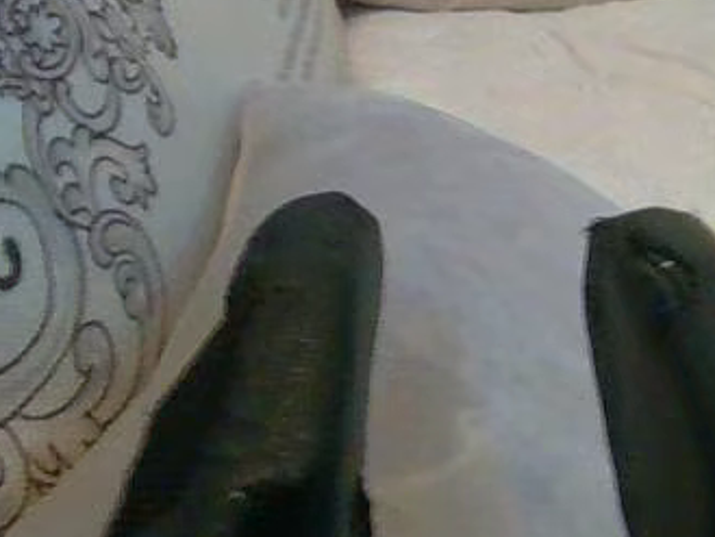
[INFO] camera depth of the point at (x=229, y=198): 0.34 m
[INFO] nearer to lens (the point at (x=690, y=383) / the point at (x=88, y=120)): The point at (x=690, y=383)
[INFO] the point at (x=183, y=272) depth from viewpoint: 0.29 m
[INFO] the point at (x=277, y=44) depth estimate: 0.50 m
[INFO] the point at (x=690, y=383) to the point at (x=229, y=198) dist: 0.28 m
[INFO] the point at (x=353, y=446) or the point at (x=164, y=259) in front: The point at (x=353, y=446)
